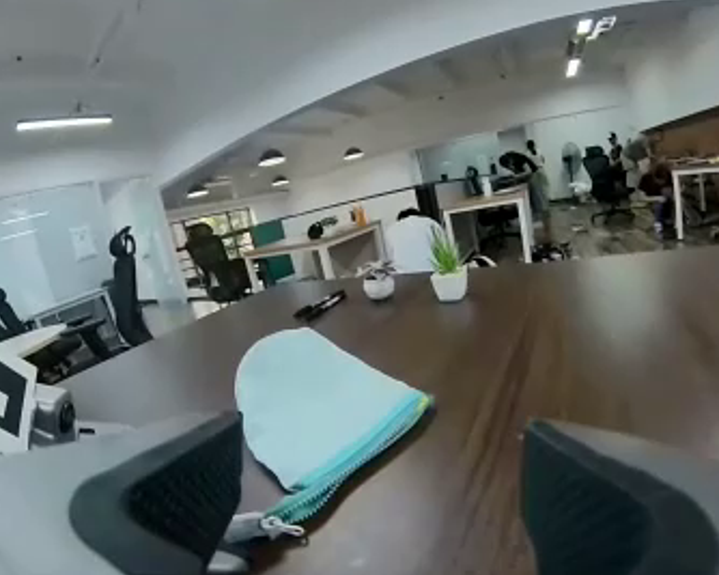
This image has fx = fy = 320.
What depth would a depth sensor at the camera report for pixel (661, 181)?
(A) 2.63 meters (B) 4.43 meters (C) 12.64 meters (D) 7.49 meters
(A)
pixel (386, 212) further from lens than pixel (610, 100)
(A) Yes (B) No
(B)
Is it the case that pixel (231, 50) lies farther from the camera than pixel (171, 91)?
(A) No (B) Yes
(A)
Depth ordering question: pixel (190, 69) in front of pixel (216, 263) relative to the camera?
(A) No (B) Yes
(A)
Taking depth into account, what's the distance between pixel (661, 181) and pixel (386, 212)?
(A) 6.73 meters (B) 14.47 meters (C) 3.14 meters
(C)
